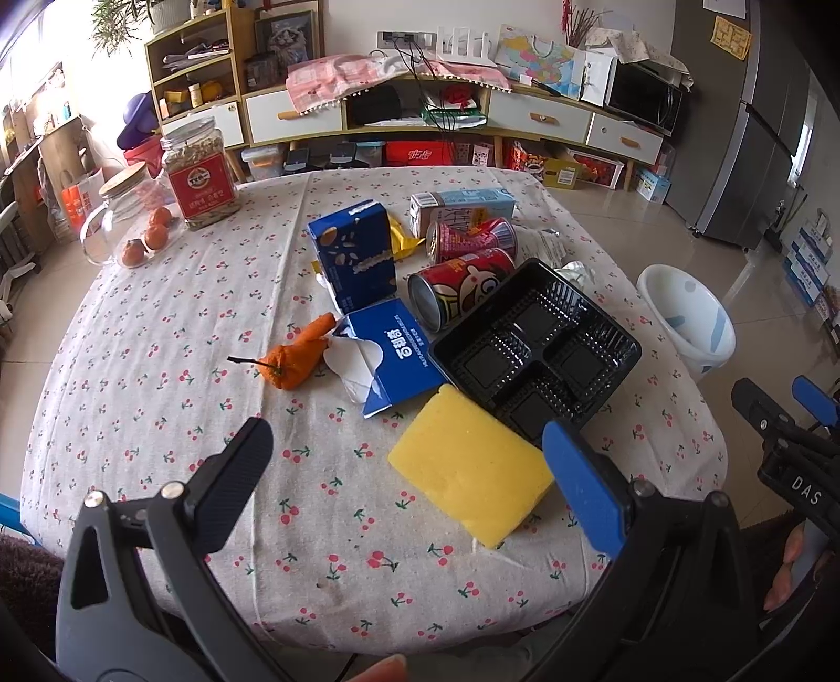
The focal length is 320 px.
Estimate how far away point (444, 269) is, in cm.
25.0
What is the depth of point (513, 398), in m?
0.221
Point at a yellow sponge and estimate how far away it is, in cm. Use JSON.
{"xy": [470, 465], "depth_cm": 16.2}
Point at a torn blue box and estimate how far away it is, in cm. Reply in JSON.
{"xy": [391, 357], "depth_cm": 23.3}
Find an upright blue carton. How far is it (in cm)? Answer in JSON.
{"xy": [355, 255], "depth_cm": 24.4}
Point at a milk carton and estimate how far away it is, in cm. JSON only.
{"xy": [462, 208], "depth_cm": 32.8}
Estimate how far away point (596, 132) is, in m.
1.035
